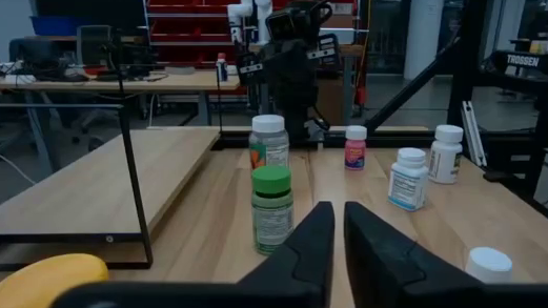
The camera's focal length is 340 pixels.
The segment joining the small white bottle @ (409,171) and the white cap @ (489,263) has a length of 21.8 cm.
